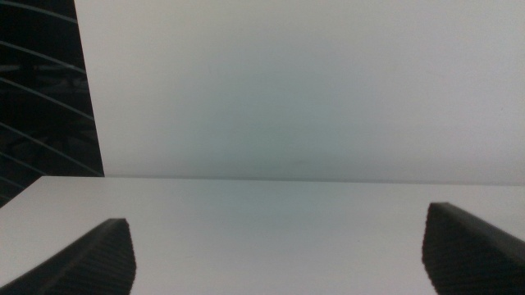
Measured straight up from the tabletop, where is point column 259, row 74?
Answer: Its height is 16.9 cm.
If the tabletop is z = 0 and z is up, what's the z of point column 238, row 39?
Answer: Its height is 22.2 cm.
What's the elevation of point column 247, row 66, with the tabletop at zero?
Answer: It's 18.2 cm up.
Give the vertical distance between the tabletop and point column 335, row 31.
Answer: Its height is 23.7 cm.
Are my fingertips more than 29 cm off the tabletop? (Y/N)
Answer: N
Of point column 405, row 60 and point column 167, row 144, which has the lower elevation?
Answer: It's point column 167, row 144.
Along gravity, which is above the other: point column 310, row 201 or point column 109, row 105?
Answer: It's point column 109, row 105.
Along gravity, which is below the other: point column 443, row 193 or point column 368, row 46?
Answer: It's point column 443, row 193.
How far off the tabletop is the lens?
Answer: It's 28.5 cm up.
